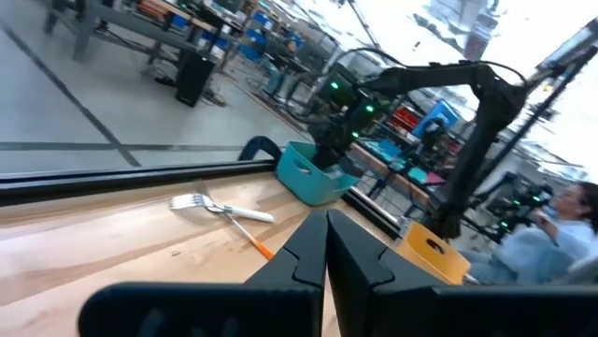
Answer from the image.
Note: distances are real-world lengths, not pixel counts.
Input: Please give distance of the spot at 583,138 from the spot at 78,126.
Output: About 489.8 cm apart.
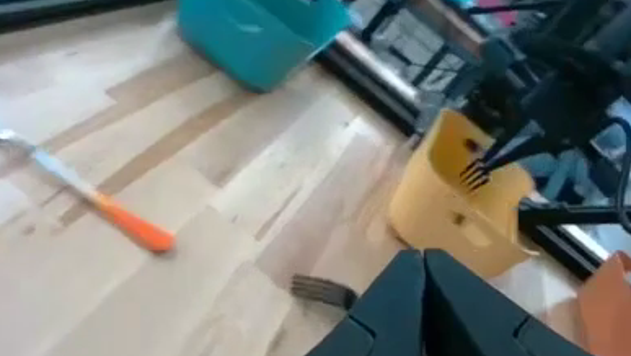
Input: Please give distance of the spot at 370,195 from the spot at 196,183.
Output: About 19.9 cm apart.
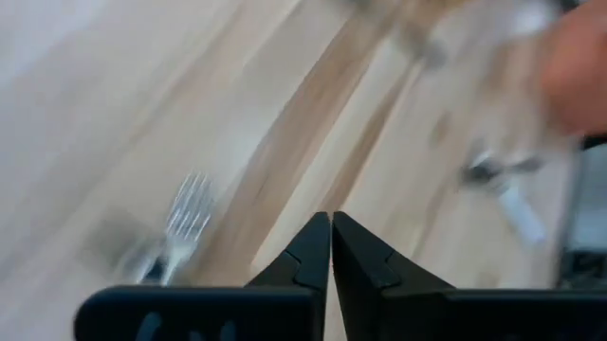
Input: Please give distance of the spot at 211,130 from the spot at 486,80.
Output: About 35.6 cm apart.
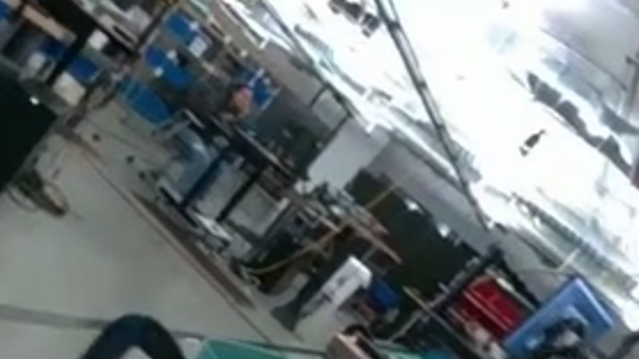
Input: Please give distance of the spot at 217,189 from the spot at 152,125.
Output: About 58.2 cm apart.
